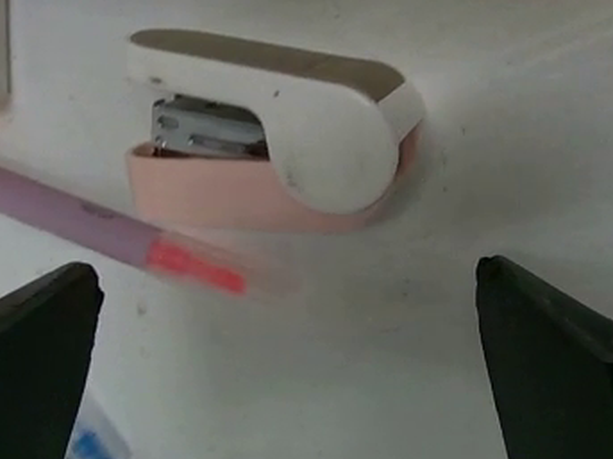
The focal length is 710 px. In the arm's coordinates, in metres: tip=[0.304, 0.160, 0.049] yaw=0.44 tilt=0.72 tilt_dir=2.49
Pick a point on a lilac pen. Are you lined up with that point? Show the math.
Lilac pen: at (118, 236)
Going straight down, the gripper lands at: (326, 240)
Gap right in the image ≈ -0.055 m
Gap up in the image ≈ -0.003 m
Image right, in the arm's axes = (cos(yaw), sin(yaw)) = (cos(0.44), sin(0.44)) = (0.905, 0.426)
Image up, in the arm's axes = (-sin(yaw), cos(yaw)) = (-0.426, 0.905)
Move = gap right · image right + gap up · image up = -0.055 · (0.905, 0.426) + (-0.003) · (-0.426, 0.905) = (-0.048, -0.026) m
Goal = tip + move = (0.304, 0.160) + (-0.048, -0.026) = (0.256, 0.134) m
Length of the move = √((-0.048)² + (-0.026)²) = 0.055 m
Lined up (within 0.02 m)? 0.055 ≥ 0.02, so no
